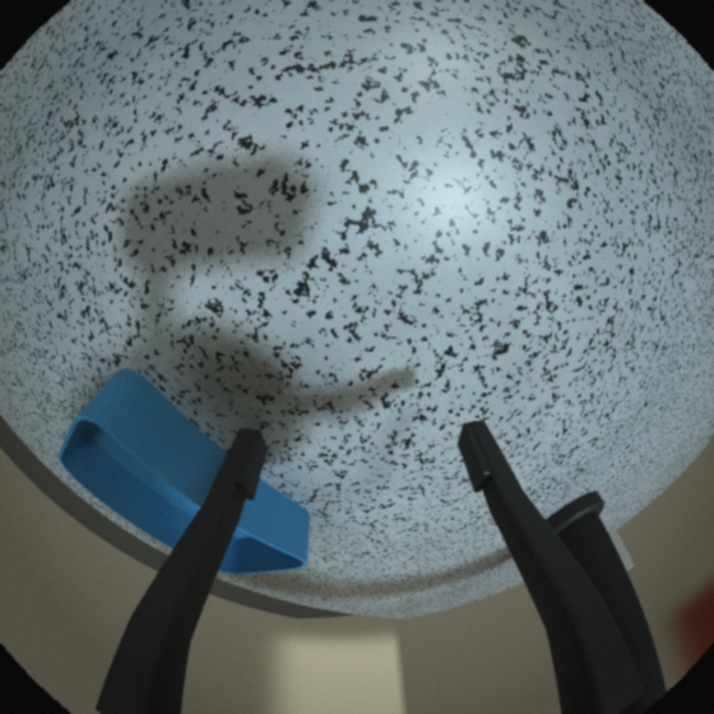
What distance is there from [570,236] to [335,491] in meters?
0.184

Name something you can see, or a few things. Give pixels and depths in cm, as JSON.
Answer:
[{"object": "tray", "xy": [180, 467], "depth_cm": 10.9}]

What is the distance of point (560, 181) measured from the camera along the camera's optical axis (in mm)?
77

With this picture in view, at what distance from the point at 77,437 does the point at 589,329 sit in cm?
31.2

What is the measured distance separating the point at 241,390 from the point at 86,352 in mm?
99

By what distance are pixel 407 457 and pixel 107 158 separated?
204 millimetres

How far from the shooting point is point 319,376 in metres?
0.118

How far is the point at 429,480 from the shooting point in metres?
0.160

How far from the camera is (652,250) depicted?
8.7 centimetres

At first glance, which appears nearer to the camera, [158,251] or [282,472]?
[158,251]

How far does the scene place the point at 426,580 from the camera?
29.8 cm

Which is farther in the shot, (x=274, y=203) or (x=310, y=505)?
(x=310, y=505)

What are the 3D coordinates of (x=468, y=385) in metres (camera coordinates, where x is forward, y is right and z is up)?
(0.124, 0.052, -0.013)

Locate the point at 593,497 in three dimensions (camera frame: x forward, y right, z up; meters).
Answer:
(0.205, 0.257, -0.153)

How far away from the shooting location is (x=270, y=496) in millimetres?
152

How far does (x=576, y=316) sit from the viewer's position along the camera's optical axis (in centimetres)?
10.8

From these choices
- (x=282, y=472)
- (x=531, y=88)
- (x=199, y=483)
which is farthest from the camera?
(x=282, y=472)

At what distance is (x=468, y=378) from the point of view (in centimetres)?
12.2
